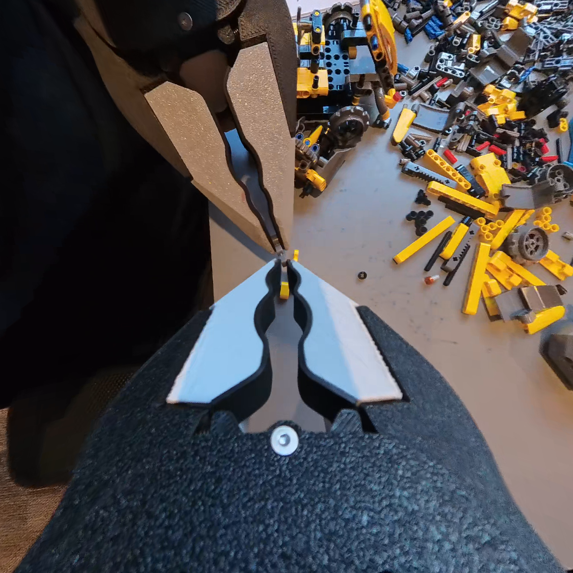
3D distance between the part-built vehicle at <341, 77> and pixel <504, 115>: 179 mm
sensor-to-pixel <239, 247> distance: 232 mm
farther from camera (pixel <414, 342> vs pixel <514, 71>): pixel <514, 71>
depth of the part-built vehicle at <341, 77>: 226 mm
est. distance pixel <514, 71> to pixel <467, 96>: 81 mm
